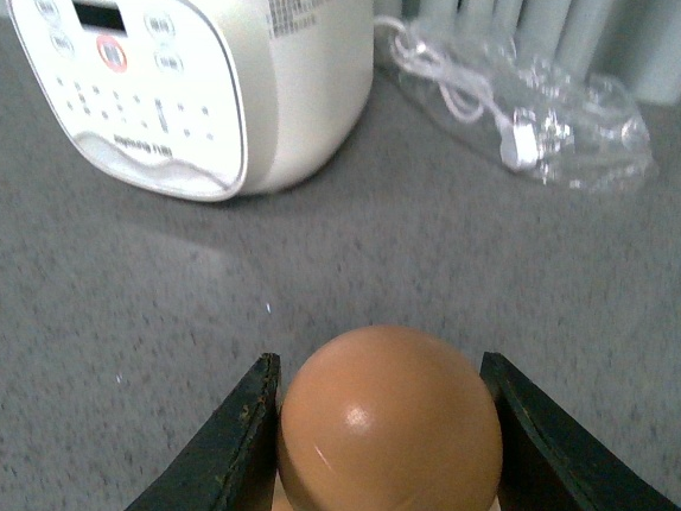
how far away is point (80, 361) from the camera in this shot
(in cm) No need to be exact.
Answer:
25 cm
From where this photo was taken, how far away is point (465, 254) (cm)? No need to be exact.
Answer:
31 cm
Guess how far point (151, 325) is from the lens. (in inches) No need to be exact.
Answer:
11 in
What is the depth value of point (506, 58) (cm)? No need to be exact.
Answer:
38 cm
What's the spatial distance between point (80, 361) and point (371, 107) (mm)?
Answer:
320 mm
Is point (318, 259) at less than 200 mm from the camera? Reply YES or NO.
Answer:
NO
